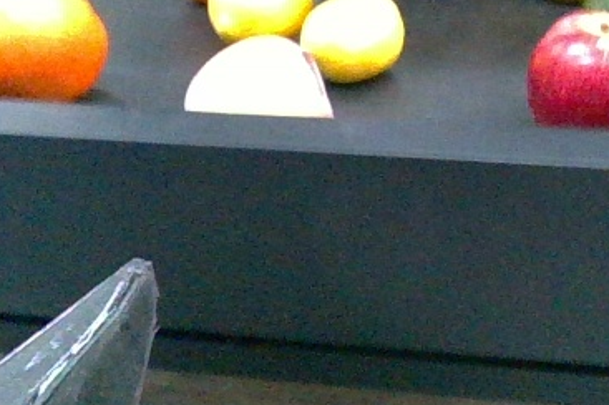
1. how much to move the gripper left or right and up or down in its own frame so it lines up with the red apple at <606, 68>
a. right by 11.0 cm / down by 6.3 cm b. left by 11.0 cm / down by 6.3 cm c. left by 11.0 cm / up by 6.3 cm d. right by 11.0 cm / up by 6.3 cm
a. right by 11.0 cm / down by 6.3 cm
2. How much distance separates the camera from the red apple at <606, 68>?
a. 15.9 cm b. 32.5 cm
b. 32.5 cm
